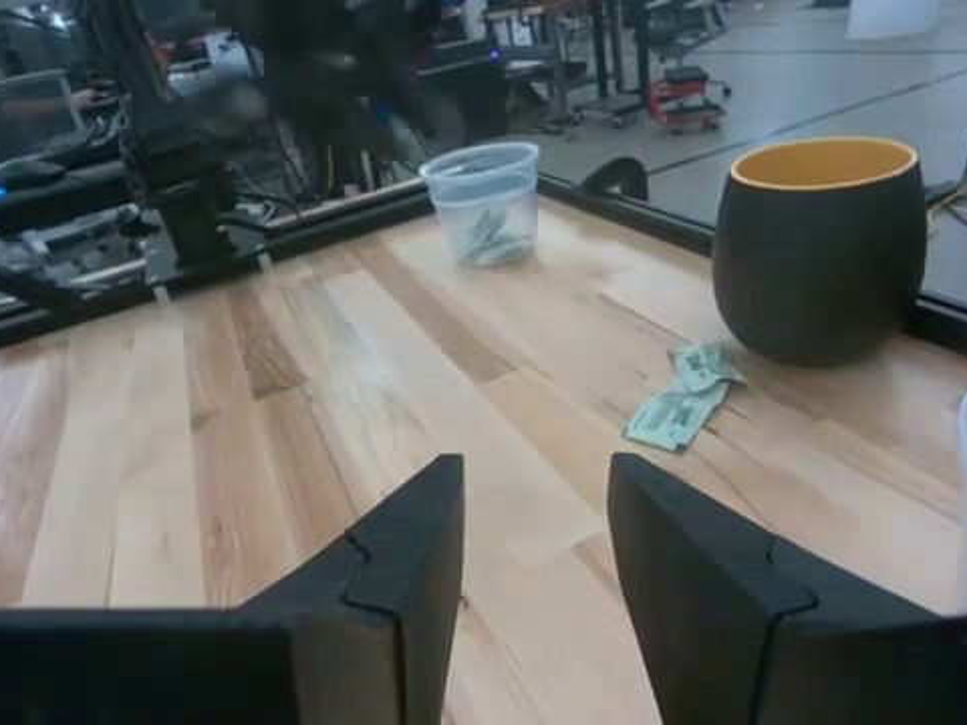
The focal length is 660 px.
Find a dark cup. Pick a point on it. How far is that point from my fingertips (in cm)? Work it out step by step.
Where the fingertips would meet: at (539, 477), depth ≈ 10.9 cm
Dark cup: at (820, 232), depth ≈ 31.1 cm
Ahead = object depth - fingertip depth = 31.1 - 10.9 = 20.2 cm
Right of the fingertips ≈ 15.5 cm
Down from the fingertips ≈ -8.2 cm
Total distance = √(ahead² + right² + down²) = √(20.2² + 15.5² + (-8.2)²) = 26.7 cm
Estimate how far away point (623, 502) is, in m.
0.10
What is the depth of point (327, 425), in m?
0.41
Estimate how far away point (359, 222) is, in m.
0.74
